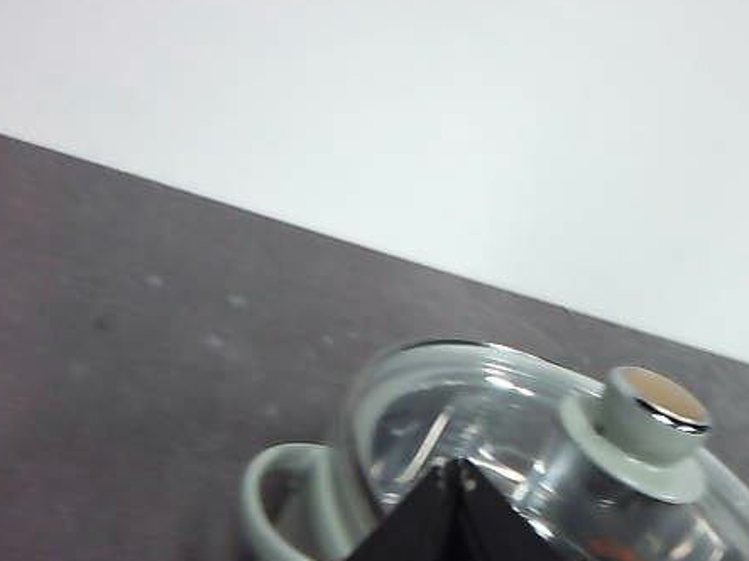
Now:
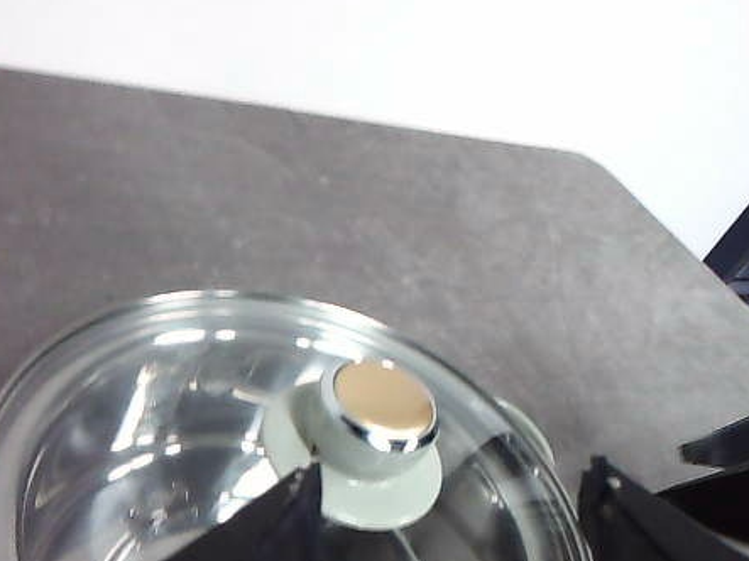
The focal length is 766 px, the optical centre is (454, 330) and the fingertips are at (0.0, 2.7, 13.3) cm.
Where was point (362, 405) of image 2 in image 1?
[647, 393]
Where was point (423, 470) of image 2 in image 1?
[689, 468]
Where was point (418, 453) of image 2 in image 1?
[688, 444]
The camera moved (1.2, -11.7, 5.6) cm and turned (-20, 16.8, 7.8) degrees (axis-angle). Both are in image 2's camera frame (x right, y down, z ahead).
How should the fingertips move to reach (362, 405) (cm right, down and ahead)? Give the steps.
In image 1: (647, 393)
Lens distortion: small
Corrected for the turn = (647, 393) rotated by (20, -16.8, -7.8) degrees = (408, 110)
Parallax in y = 110 - 405 = -295 px
Pixels from centre = 110 - 330 = -220 px
Depth = (focal length × move down - pixels from centre × move ahead) / parallax = (766 × (-11.7) - (-220) × 5.6) / (-295) = (-8962.2 - (-1232)) / (-295) = -7730.2 / (-295) = 26.2 cm
Right of the camera = (x - centre x) × depth / focal length = (362 - 454) × 26.2 / 766 = -3.1 cm
Down from the camera = (y - centre y) × depth / focal length = (405 - 330) × 26.2 / 766 = 2.6 cm
Offset = (right, down, depth) - fingertips = (-3.1, 2.6, 26.2) - (0.0, 2.7, 13.3) = (-3.1, -0.1, 12.9) cm
Would the fingertips close on that exact spot? no
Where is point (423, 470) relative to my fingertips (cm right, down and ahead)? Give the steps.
In image 1: (689, 468)
Lens distortion: small
Corrected for the turn = (689, 468) rotated by (20, -16.8, -7.8) degrees = (454, 180)
Parallax in y = 180 - 470 = -290 px
Pixels from centre = 180 - 330 = -150 px
Depth = (focal length × move down - pixels from centre × move ahead) / parallax = (766 × (-11.7) - (-150) × 5.6) / (-290) = (-8962.2 - (-840)) / (-290) = -8122.2 / (-290) = 28.0 cm
Right of the camera = (x - centre x) × depth / focal length = (423 - 454) × 28.0 / 766 = -1.1 cm
Down from the camera = (y - centre y) × depth / focal length = (470 - 330) × 28.0 / 766 = 5.1 cm
Offset = (right, down, depth) - fingertips = (-1.1, 5.1, 28.0) - (0.0, 2.7, 13.3) = (-1.1, 2.4, 14.7) cm
Would the fingertips close on that exact spot? no
